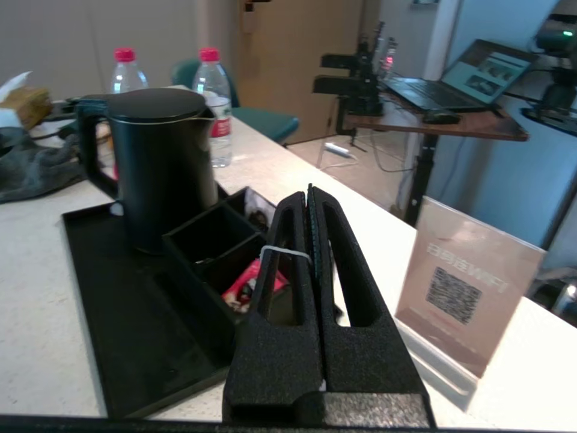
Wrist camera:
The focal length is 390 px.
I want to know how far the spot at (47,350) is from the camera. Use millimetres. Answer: 376 mm
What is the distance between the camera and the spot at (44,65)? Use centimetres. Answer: 173.9 cm
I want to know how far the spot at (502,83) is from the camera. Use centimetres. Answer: 115.2 cm
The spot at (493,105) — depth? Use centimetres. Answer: 118.4 cm
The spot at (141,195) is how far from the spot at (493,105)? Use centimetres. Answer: 112.1 cm
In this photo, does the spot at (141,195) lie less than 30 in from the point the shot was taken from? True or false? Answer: true
